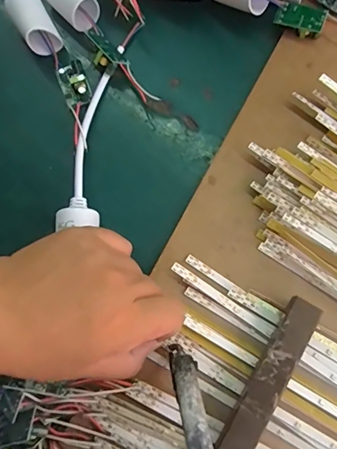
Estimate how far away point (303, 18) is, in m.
0.314
